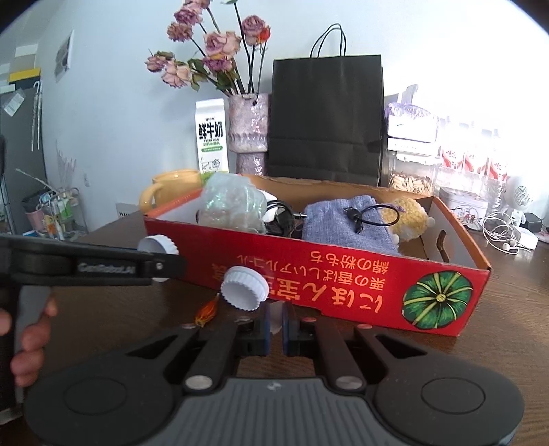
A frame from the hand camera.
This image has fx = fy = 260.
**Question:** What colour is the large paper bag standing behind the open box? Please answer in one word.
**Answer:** Black

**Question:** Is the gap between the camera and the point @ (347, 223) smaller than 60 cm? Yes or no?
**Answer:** Yes.

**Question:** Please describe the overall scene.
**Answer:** An open box decorated with writing and a round leaf-like design sits on a dark wooden table, filled with items such as a bundled cloth and a crumpled plastic bag. Behind it are a shopping bag, a vase of flowers, a carton and several clear containers against a pale wall. A black gripper occupies the foreground, and part of a person's hand is visible at the left edge.

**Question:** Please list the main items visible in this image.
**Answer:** The image shows an open box holding assorted items, a paper bag with handles, a vase of flowers, a carton, clear containers, a white cable and a black gripper on or above a table.

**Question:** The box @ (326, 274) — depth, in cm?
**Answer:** 19.3 cm.

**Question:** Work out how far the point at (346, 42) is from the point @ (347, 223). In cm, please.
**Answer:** 52.5 cm.

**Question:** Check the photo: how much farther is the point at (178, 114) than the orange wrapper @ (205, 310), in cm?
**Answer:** 56.6 cm.

